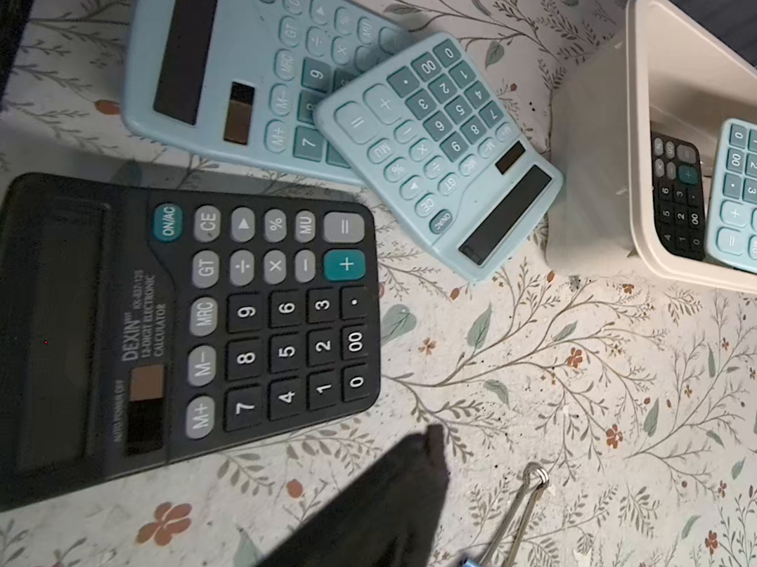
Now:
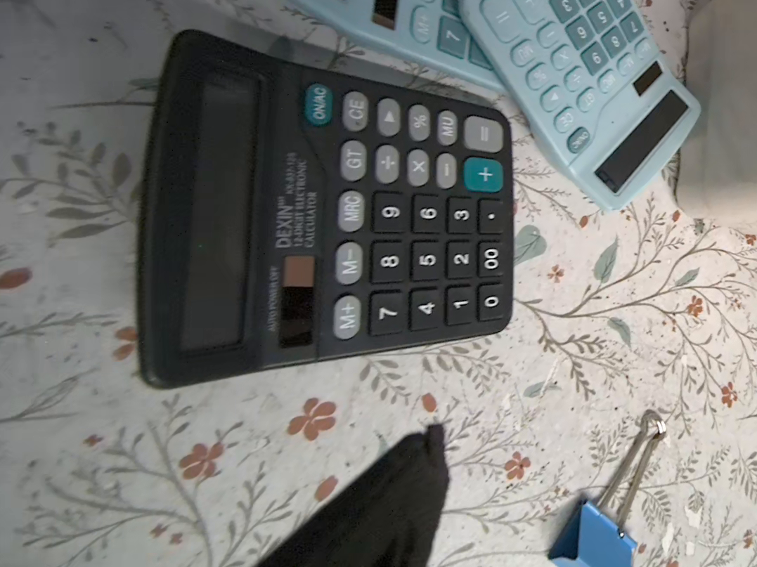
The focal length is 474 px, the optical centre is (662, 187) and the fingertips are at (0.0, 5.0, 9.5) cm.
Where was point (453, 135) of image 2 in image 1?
[312, 232]
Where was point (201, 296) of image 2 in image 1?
[40, 418]
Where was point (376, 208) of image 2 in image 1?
[230, 310]
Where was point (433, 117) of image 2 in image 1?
[290, 218]
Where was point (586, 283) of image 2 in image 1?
[460, 351]
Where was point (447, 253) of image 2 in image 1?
[308, 343]
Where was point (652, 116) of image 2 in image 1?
[516, 191]
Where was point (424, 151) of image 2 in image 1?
[281, 251]
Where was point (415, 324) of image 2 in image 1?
[275, 414]
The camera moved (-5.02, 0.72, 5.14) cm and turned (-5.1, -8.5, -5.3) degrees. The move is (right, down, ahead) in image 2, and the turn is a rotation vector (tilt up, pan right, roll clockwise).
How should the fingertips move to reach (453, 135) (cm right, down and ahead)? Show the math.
Same point in image 1: (312, 232)
Lens distortion: small
With the camera's turn undone = (312, 232) rotated by (5.1, 8.5, 5.3) degrees = (410, 161)
Parallax in x = 410 - 453 = -43 px
Pixels from centre = 410 - 662 = -252 px
Depth = (focal length * move right - pixels from centre * move ahead) / parallax = (474 * (-5.02) - (-252) * 5.14) / (-43) = (-2379.48 - (-1295.28)) / (-43) = -1084.2 / (-43) = 25.2 cm
Right of the camera: about -11.1 cm
Down from the camera: about -2.6 cm
From the fingertips = (right, down, depth) - fingertips = (-11.1, -2.6, 25.2) - (0.0, 5.0, 9.5) = (-11.1, -7.6, 15.7) cm
Between the fingers? no
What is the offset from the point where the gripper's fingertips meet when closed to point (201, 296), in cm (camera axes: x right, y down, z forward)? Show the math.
Same point in image 1: (40, 418)
Lens distortion: small
With the camera's turn undone = (40, 418) rotated by (5.1, 8.5, 5.3) degrees = (202, 293)
Parallax in y = 293 - 296 = -3 px, too small to triangulate
Depth by eye: about 16.6 cm
Right of the camera: about -16.2 cm
Down from the camera: about 3.6 cm
From the fingertips = (right, down, depth) - fingertips = (-16.2, 3.6, 16.6) - (0.0, 5.0, 9.5) = (-16.2, -1.4, 7.1) cm
Between the fingers? no
